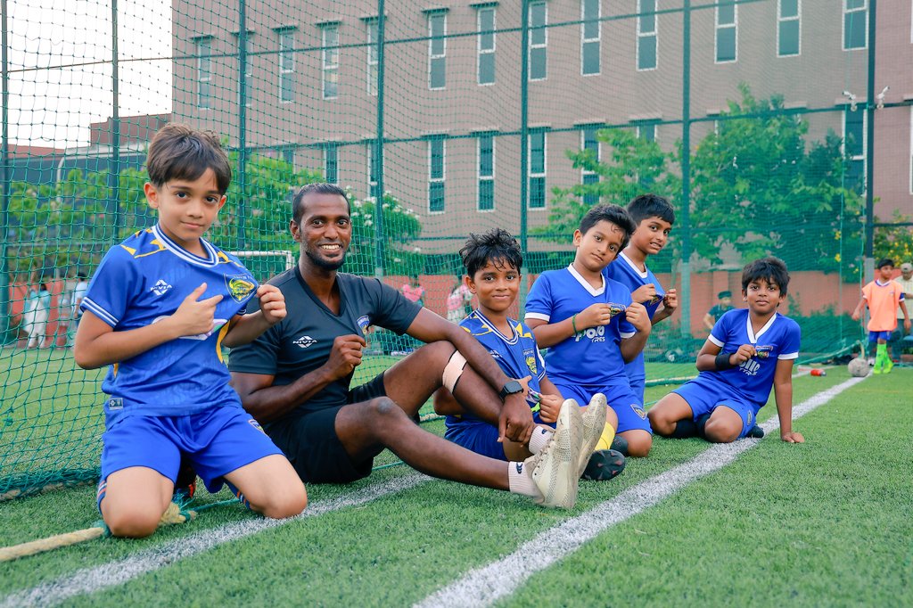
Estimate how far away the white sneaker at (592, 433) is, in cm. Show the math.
Edges: (592, 396), (586, 469)
Actual size across the line of sight: about 27.8 cm
Apparent size = sqrt((592 - 586)^2 + (469 - 396)^2) = 73 px
Focal length: about 770 px
Distance = focal length * actual size / apparent size = 770 * 27.8 / 73 = 293.2 cm
